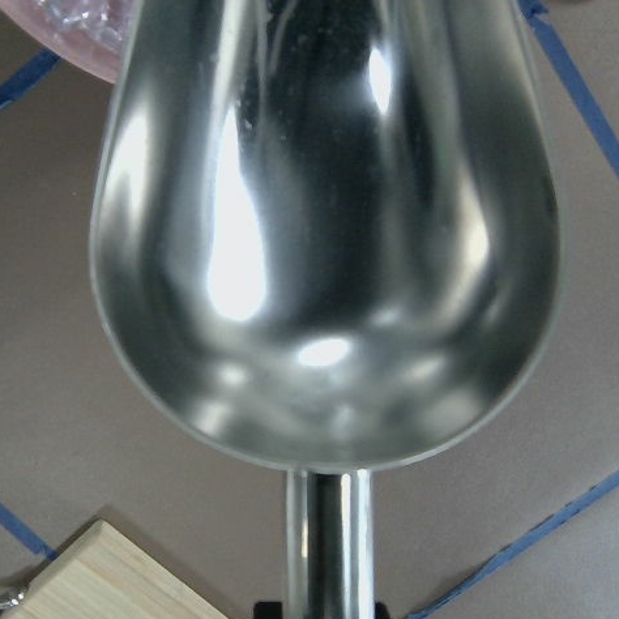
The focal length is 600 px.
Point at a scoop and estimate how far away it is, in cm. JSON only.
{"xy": [327, 251], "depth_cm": 12.2}
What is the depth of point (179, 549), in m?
0.370
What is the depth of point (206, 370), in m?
0.125
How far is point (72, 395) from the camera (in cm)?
33.7
